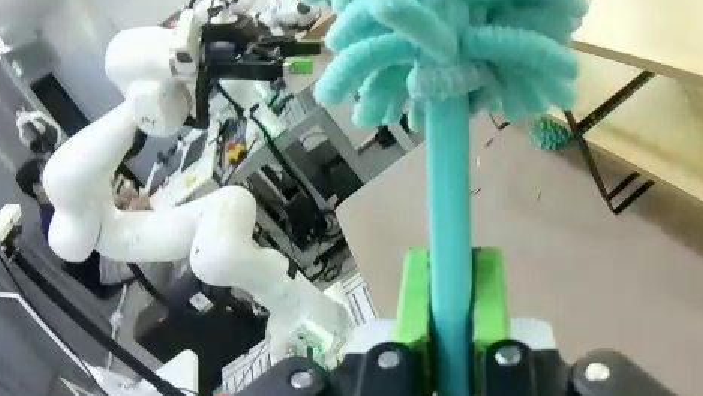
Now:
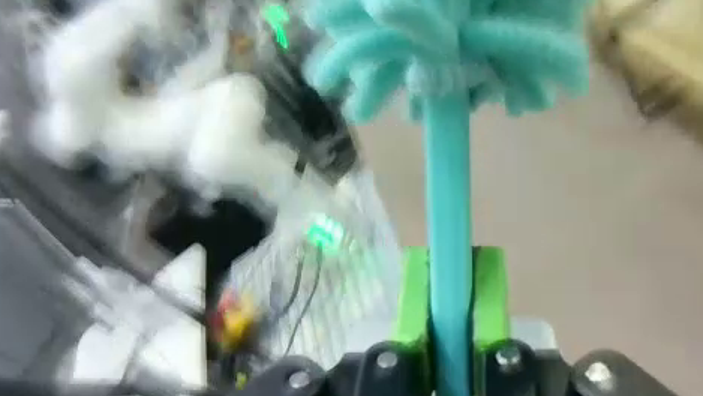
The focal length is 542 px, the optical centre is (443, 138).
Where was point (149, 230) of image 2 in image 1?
[137, 338]
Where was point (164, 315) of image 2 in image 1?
out of view
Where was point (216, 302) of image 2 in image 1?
out of view
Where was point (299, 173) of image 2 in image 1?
[290, 279]
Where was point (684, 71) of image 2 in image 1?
[644, 168]
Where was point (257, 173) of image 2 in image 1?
[249, 279]
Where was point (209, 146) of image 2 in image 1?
[203, 252]
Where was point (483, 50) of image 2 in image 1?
moved
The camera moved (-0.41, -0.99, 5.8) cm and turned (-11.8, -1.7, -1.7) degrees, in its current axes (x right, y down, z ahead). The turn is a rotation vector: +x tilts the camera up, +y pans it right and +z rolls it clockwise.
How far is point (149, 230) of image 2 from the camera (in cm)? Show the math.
Same point in image 1: (137, 338)
Lens distortion: too large to triangulate
Estimated depth ≈ 232.3 cm
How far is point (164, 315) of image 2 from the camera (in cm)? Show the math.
Same point in image 1: out of view, so can't triangulate
Estimated depth ≈ 107.4 cm
